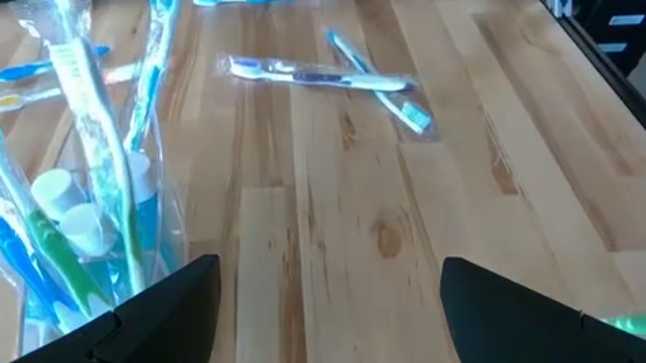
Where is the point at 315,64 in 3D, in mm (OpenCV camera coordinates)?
(-9, -120, 465)

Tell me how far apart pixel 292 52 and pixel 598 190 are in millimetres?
317

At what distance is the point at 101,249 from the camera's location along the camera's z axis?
0.696 ft

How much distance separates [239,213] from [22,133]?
23.6 cm

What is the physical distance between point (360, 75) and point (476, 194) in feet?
0.528

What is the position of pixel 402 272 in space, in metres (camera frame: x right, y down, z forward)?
(0.055, 0.063, 0.308)

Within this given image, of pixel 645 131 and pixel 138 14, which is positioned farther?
pixel 138 14

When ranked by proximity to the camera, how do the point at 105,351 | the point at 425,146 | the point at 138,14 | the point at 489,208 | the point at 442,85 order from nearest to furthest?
the point at 105,351
the point at 489,208
the point at 425,146
the point at 442,85
the point at 138,14

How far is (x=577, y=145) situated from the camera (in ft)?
1.305

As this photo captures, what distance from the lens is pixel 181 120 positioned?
16.25 inches

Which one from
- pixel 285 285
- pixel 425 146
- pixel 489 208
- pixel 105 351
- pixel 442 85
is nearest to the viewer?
pixel 105 351

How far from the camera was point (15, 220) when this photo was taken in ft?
0.647

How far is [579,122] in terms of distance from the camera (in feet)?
1.373

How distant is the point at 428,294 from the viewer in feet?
0.976

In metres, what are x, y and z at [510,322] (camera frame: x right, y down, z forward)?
(0.033, 0.025, 0.079)

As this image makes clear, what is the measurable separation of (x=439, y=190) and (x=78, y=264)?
0.264 m

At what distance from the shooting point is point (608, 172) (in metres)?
0.376

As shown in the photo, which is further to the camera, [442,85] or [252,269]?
[442,85]

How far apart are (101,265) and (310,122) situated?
0.242 metres

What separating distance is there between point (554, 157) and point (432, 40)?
0.642 feet

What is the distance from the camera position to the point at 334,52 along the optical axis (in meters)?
0.488

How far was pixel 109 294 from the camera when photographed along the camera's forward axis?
0.710 feet

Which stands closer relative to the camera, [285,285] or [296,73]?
[285,285]
